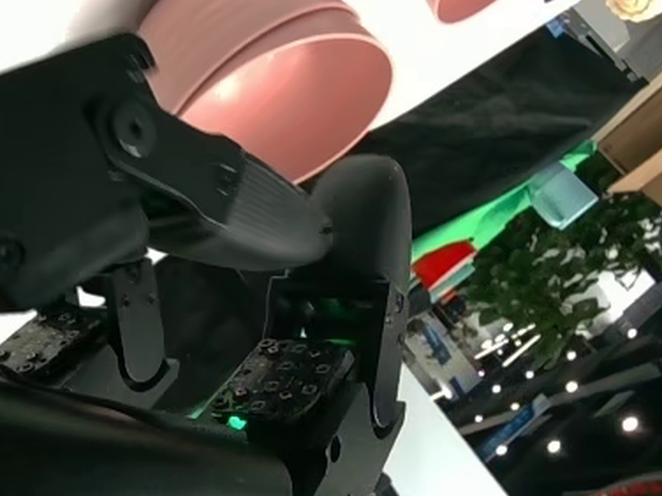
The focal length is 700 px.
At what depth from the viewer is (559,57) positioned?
3.691ft

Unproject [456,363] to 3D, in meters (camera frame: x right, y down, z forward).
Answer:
(1.090, 1.007, 6.045)

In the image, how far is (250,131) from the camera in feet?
1.349

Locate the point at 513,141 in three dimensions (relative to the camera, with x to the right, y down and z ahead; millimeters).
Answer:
(271, -158, 1056)

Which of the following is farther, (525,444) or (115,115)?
(525,444)

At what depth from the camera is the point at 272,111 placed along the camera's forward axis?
0.407m

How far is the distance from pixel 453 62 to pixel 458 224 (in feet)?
1.120

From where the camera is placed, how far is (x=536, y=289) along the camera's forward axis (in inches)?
157.98

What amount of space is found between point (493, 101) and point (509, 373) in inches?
203.98

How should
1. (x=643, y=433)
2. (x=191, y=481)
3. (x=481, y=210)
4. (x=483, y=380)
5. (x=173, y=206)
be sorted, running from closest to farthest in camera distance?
(x=191, y=481) < (x=173, y=206) < (x=481, y=210) < (x=643, y=433) < (x=483, y=380)

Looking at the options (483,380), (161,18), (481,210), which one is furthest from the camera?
(483,380)

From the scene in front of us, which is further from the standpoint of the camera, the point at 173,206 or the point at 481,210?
the point at 481,210

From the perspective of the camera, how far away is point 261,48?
280 mm

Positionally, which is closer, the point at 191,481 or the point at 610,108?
the point at 191,481

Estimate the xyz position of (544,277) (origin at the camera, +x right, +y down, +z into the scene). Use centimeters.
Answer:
(121.1, 16.8, 397.9)

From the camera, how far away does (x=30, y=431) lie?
62 mm

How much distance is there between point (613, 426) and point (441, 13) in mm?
5681

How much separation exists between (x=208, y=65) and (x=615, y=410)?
579.6 centimetres

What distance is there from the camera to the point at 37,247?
0.078 metres

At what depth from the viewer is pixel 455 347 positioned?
6016 millimetres

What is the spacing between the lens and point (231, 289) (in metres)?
1.028

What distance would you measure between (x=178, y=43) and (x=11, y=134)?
222 millimetres

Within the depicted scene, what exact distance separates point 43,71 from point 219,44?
0.680 ft
